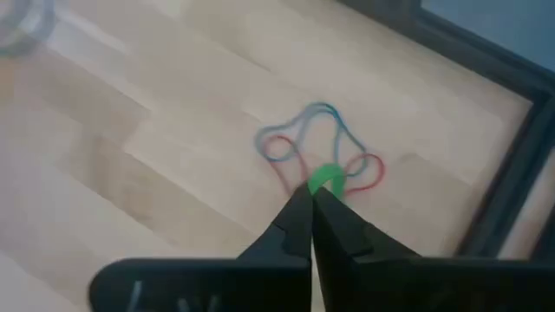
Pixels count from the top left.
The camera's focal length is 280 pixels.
Operator: how far away is the spot at pixel (398,126) from the camera in this shot
Roughly is fine.
Robot: 261 mm
Operator: Could you estimate how far the spot at pixel (29,239) is from the camera? Roughly is fine.
Robot: 264 mm
Operator: The spot at pixel (502,120) closer than 600 mm to the lens? (yes/no)
Robot: Yes
Operator: The spot at pixel (173,224) — depth? Roughly is fine.
Robot: 259 mm
Operator: How far off is the spot at pixel (504,61) from whoever took this picture? Roughly is fine.
Robot: 252 mm
Operator: Measure the spot at pixel (502,120) to the spot at pixel (248,188), straight line. Roughly is fine.
Robot: 242 mm
